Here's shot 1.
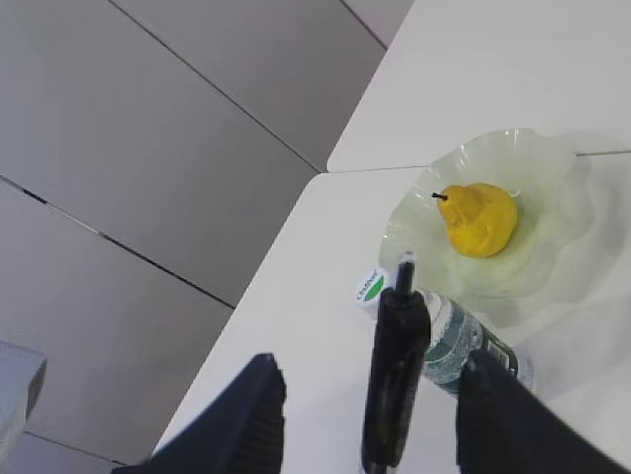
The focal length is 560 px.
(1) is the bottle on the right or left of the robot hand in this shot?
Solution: right
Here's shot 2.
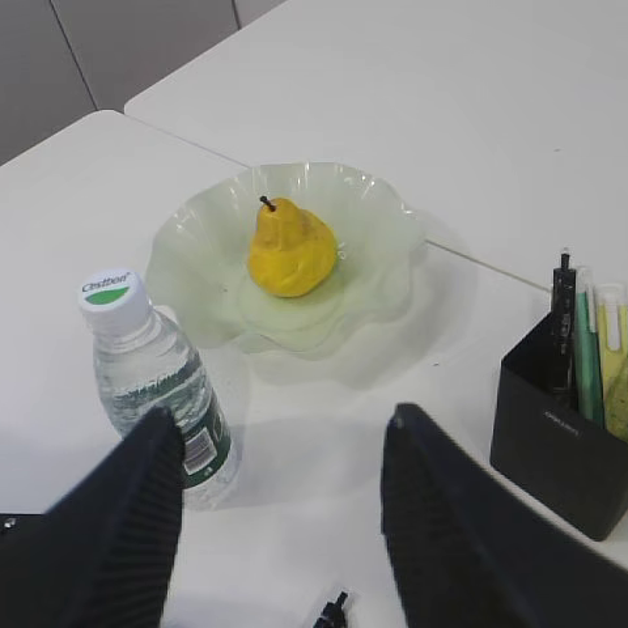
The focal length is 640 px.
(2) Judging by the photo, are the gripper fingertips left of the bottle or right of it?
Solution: right
